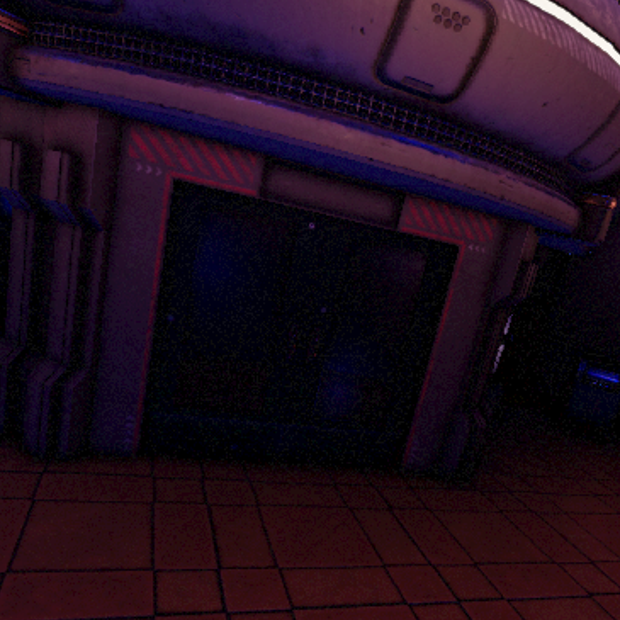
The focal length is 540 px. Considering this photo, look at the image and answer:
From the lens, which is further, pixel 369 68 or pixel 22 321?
pixel 22 321

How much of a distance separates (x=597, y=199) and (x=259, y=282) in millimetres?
3558

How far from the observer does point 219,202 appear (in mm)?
5000

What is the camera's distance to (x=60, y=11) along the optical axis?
3.98m

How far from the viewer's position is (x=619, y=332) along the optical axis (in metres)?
9.90

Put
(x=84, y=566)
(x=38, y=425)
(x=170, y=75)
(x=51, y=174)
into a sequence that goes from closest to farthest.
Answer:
(x=84, y=566) < (x=170, y=75) < (x=51, y=174) < (x=38, y=425)

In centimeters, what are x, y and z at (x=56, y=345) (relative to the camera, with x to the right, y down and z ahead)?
(-218, 34, 486)

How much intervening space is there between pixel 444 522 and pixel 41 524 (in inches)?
137

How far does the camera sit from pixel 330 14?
3502 millimetres

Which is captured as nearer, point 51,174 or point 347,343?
point 51,174

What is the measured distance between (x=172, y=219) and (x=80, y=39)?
1.41 metres

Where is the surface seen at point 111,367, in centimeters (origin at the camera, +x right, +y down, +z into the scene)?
(-176, 55, 496)

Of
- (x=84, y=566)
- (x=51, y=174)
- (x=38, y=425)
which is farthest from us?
(x=38, y=425)

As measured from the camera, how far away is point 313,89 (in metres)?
3.92

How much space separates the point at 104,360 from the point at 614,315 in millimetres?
9068

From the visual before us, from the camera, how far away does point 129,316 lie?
16.1ft

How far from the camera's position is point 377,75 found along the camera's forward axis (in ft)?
12.4

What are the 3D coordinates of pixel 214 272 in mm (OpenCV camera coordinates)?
(-858, -312, 5143)

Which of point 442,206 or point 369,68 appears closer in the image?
point 369,68

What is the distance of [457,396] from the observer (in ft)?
19.5

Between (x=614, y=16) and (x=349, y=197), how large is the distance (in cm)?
243

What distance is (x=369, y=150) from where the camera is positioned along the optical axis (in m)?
3.92

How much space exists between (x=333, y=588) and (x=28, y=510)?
2.36 m
